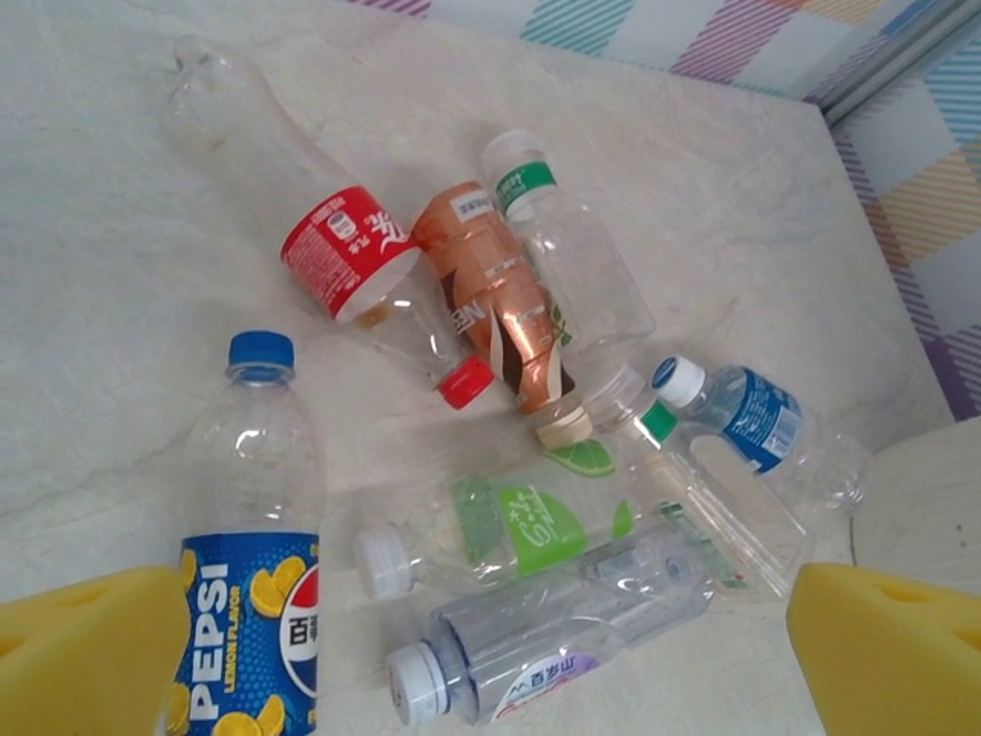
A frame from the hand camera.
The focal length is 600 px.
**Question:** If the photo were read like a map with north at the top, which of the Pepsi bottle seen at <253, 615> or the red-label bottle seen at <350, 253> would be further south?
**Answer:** the Pepsi bottle

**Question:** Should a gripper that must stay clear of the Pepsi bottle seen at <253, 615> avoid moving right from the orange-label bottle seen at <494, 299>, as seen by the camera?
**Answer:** no

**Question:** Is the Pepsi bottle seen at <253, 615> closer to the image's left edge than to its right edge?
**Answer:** yes

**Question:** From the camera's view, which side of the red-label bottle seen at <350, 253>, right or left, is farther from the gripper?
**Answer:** left

